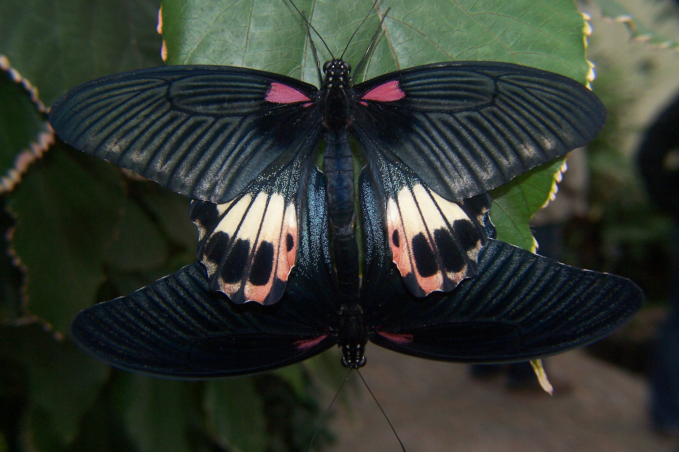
**Question:** Where along the depth axis is the point at x=194, y=124, counting from the camera (centimetres)? Digits only.
**Answer:** 17.0

**Question:** Give me the depth of the butterfly at pixel x=381, y=312. Measure in centimetres. Digits only.
**Answer:** 17.3

**Question:** Say the depth of the point at x=599, y=292. Measure in centimetres. Digits only.
**Answer:** 15.9

**Question:** 7.6 centimeters: is the point at x=343, y=129 farther than that from the camera? (yes/no)
**Answer:** Yes

**Question:** Taking depth into account, what's the distance between the butterfly at pixel x=381, y=312 and the point at x=599, y=292 (centimetres)? Digits only.
**Answer:** 4.8

**Question:** Checking: how far is the point at x=458, y=193 from my camera right now (centimetres)? Digits only.
**Answer:** 16.6

